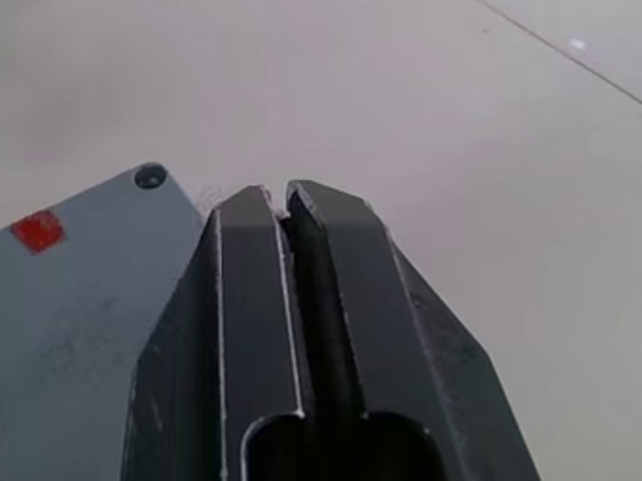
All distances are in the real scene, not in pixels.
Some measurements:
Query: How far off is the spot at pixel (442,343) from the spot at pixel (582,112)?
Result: around 21.2 cm
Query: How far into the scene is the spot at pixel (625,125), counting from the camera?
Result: around 25.8 cm
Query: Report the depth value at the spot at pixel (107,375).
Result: around 12.7 cm
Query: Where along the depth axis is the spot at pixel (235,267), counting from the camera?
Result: around 7.3 cm
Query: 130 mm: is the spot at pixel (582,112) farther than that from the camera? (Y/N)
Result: Y
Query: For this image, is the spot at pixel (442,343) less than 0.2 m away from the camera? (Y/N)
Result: Y
